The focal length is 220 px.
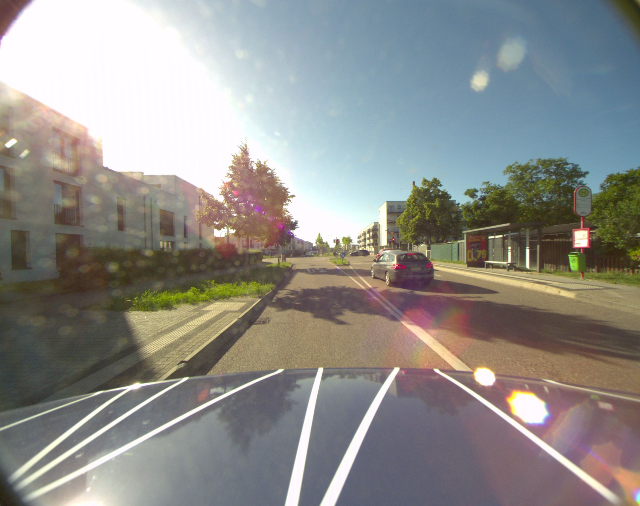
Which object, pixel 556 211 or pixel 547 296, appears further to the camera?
pixel 556 211

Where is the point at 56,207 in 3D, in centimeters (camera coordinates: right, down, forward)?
(-1449, -263, 1232)

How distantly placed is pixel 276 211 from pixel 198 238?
19.5 m

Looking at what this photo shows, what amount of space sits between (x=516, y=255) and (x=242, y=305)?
16.0 metres

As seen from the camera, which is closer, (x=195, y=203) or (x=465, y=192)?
(x=195, y=203)

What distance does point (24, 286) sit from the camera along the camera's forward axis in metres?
9.05

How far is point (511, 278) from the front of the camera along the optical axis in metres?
10.1

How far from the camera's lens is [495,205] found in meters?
29.4

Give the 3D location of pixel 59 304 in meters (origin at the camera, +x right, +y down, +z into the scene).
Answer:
(-7.70, 1.44, 6.60)

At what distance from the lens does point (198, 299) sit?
690cm

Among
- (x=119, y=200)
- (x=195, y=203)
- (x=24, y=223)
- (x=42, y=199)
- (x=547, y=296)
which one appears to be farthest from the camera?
(x=195, y=203)

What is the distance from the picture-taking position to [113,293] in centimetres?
826

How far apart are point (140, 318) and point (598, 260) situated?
1649 cm

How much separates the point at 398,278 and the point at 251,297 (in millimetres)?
5481

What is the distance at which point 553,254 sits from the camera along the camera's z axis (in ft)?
37.7

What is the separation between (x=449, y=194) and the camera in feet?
99.4

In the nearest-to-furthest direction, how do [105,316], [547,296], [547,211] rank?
[105,316]
[547,296]
[547,211]

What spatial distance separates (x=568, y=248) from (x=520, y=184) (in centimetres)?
2813

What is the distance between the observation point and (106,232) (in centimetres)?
1498

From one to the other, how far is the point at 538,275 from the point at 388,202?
60237 mm

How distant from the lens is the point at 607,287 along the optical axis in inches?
294

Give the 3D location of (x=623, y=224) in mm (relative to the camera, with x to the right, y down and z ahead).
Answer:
(12182, -1234, 9050)

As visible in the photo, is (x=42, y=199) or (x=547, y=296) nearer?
(x=547, y=296)
